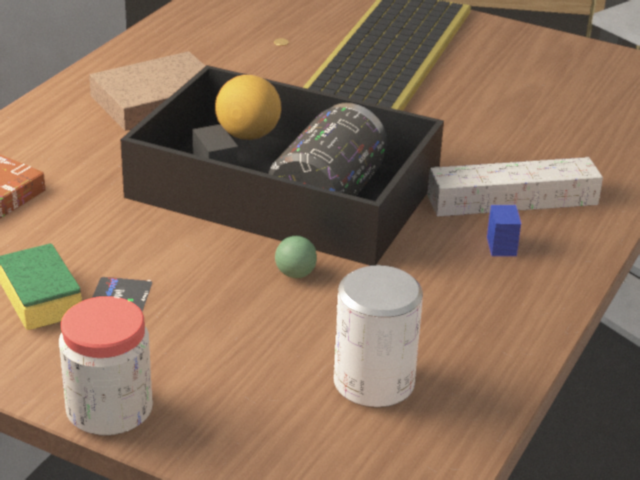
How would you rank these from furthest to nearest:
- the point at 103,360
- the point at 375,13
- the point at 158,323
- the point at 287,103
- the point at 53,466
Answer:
the point at 53,466 → the point at 375,13 → the point at 287,103 → the point at 158,323 → the point at 103,360

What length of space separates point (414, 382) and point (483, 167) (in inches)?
13.95

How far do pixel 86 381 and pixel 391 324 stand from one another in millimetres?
263

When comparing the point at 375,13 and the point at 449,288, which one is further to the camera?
the point at 375,13

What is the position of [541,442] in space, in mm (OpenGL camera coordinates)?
(420, -384, -2523)

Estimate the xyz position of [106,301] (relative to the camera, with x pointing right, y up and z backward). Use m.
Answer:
(-0.184, -0.053, -1.150)

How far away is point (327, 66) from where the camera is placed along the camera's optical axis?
172.5 cm

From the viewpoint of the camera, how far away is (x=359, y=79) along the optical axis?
66.77 inches

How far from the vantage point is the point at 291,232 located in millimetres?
1404

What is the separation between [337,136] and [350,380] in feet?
1.093

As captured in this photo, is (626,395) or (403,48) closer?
(403,48)

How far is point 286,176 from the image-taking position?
1.404m

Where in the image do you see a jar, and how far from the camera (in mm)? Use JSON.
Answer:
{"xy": [106, 365], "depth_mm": 1109}

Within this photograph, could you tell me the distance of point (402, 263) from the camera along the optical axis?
1389 millimetres

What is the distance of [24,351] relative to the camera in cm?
125.0

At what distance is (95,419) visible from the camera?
3.744ft

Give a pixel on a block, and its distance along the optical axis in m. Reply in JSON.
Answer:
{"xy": [503, 230], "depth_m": 1.387}

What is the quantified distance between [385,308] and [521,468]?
140.7 centimetres

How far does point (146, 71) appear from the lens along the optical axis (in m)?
1.664
